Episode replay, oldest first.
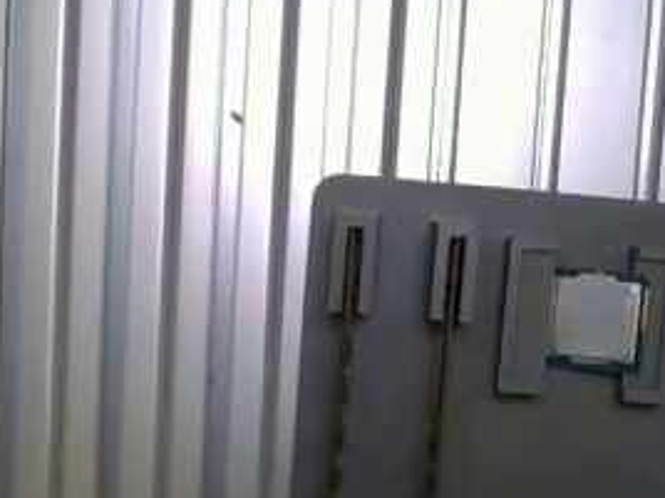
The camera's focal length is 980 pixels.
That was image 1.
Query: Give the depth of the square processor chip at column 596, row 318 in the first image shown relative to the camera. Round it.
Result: Depth: 36 cm.
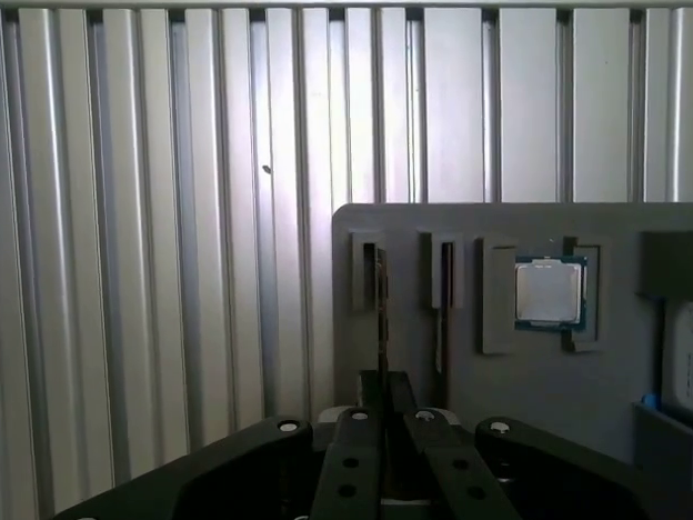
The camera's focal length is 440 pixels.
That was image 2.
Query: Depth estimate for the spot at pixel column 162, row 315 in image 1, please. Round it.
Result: Close to 37 cm.
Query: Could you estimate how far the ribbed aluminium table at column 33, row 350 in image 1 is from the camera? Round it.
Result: Roughly 37 cm.
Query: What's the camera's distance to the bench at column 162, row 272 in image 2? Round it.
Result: It's about 22 cm away.
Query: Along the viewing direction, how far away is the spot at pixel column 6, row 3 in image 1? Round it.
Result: I'd estimate 37 cm.
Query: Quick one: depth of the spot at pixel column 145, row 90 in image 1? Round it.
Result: The camera is 37 cm from the spot at pixel column 145, row 90 in image 1.
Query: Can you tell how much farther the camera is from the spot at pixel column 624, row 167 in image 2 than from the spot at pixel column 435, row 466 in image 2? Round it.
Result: By about 14 cm.
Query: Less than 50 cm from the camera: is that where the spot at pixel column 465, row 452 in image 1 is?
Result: yes
